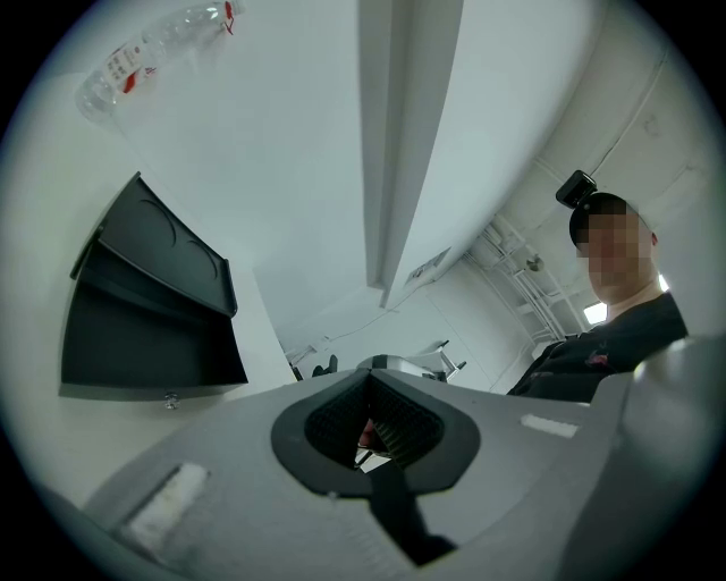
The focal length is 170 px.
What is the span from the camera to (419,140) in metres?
0.419

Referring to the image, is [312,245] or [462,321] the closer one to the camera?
[312,245]

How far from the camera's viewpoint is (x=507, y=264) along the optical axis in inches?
76.72

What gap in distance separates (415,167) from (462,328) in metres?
2.037

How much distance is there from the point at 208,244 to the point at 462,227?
149.1 centimetres

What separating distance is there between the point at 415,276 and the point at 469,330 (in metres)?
1.166

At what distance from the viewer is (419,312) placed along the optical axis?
2.030m

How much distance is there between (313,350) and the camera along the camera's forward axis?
178.8 centimetres

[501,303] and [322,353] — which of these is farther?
[501,303]

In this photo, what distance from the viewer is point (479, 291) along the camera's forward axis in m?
2.168

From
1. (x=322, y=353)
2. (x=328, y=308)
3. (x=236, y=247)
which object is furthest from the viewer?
(x=322, y=353)

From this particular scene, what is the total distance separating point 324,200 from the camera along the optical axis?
22.41 inches

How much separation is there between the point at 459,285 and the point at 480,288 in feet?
1.137

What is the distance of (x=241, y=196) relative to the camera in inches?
15.09

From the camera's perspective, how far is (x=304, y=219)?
0.589m

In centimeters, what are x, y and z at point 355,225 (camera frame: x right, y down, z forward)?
(-4.2, -30.0, 77.9)

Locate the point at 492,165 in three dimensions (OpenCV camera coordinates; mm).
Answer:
(673, -650, 655)

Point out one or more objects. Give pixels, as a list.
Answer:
- small metal knob [170, 401]
